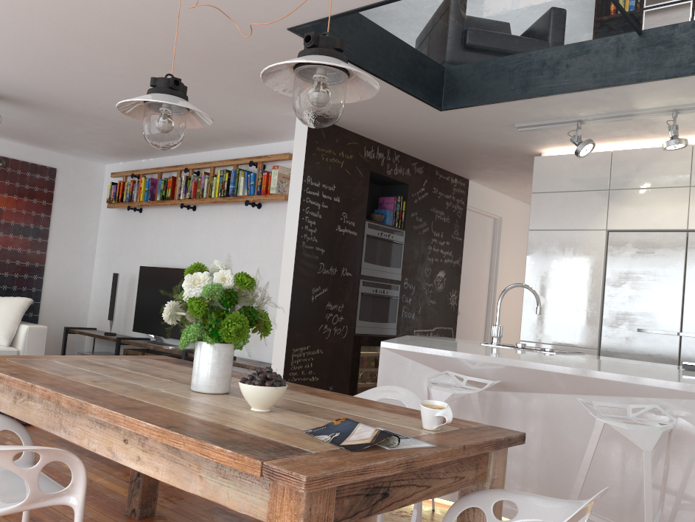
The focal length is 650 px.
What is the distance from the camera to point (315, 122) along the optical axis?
6.56ft

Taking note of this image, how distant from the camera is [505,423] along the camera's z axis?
3422 mm

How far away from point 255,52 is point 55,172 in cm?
466

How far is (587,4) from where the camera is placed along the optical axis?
355 centimetres

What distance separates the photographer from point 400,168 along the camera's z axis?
599cm

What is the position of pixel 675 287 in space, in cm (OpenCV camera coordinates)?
(233, 19, 466)

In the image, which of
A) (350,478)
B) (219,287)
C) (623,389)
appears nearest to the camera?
(350,478)

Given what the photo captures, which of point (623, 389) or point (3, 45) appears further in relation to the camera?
point (3, 45)

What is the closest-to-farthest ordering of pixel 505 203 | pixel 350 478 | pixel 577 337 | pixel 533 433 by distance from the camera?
pixel 350 478 < pixel 533 433 < pixel 577 337 < pixel 505 203

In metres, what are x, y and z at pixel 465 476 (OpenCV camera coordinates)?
(0.33, 0.60, 1.80)

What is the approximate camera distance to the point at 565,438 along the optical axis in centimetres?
318

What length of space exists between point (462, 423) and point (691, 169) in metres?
3.58

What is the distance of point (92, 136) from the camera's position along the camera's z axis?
6.55 meters

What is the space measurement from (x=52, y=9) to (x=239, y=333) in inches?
97.5

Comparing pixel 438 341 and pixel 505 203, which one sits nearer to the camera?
pixel 438 341

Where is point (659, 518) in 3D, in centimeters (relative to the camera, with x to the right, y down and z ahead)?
(127, 105, 265)

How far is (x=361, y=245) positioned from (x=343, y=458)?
4.21 meters

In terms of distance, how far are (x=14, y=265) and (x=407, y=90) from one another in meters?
5.19

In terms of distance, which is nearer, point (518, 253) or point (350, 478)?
point (350, 478)

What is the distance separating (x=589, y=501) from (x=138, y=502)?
2.24 metres

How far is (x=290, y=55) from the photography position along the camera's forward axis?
153 inches

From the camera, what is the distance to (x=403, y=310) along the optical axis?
6.09 metres

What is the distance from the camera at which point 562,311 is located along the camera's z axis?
5151 millimetres
